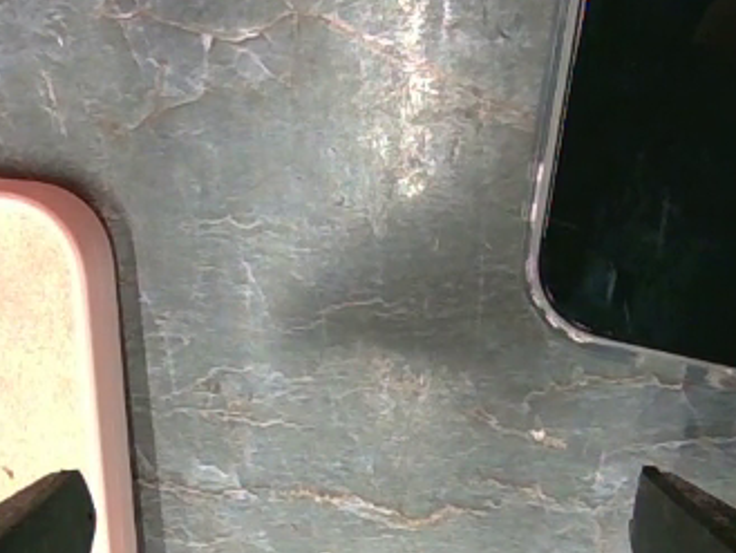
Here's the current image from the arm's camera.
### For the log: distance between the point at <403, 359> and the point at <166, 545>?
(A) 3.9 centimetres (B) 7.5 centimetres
(B) 7.5 centimetres

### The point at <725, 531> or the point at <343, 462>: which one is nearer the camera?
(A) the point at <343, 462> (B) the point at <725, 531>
(B) the point at <725, 531>

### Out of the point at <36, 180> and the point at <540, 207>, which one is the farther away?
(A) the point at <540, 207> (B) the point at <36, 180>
(B) the point at <36, 180>

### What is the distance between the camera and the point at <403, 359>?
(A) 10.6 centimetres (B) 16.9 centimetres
(B) 16.9 centimetres

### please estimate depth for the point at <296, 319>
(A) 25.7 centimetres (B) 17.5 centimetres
(B) 17.5 centimetres

